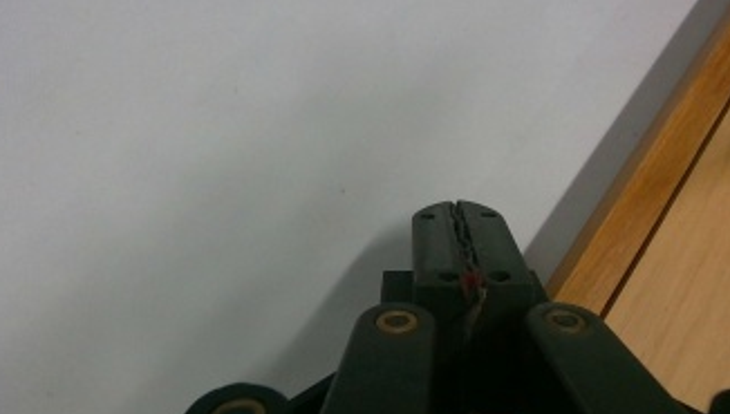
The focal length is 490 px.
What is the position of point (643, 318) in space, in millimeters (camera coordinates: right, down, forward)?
(57, 23, 94)

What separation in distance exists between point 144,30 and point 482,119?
95mm

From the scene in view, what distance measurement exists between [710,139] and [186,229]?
0.123m

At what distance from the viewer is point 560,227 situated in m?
0.113

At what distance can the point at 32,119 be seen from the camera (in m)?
0.130

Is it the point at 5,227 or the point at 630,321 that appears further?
the point at 5,227

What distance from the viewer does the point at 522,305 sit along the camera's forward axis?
0.061m

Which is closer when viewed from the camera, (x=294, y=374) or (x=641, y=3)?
(x=294, y=374)

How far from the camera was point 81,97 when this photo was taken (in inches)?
5.20

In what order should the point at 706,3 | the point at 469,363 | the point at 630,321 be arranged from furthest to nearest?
the point at 706,3
the point at 630,321
the point at 469,363

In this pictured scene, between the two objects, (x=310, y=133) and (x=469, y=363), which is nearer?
(x=469, y=363)

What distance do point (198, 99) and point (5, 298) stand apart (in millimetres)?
63

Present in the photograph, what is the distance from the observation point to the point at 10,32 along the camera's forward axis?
14.1 centimetres

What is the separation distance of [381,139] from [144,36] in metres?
0.072

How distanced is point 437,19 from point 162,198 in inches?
3.43

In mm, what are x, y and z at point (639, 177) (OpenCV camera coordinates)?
(59, -6, 100)

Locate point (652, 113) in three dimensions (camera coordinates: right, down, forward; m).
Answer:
(0.077, -0.025, 0.124)

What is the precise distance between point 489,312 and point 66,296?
0.318 feet

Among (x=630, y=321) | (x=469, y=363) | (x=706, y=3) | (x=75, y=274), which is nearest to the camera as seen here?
(x=469, y=363)

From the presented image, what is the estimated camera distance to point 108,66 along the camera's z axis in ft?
0.445

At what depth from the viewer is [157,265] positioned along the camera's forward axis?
0.114m

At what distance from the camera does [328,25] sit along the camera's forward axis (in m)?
0.138

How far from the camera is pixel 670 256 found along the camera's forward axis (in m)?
0.095
